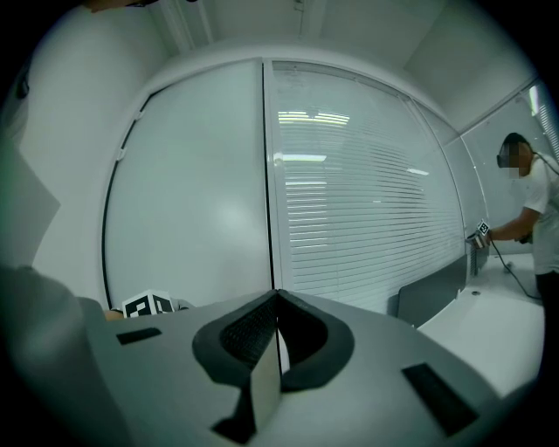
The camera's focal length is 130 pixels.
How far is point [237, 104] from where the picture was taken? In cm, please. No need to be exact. The distance between the lens and point [237, 104] is 47 cm.
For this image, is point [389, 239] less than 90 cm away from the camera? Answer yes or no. Yes
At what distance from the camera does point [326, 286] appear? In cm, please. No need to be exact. Measured from the camera, point [326, 286] is 38 cm away.
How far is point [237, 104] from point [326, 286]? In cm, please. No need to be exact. The estimated distance from point [326, 286] to point [237, 104] is 84 cm.
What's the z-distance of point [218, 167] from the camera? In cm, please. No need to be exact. The camera is separated from point [218, 167] by 43 cm.
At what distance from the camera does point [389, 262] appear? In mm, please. Relative to the camera, point [389, 262] sits at a depth of 400 mm.
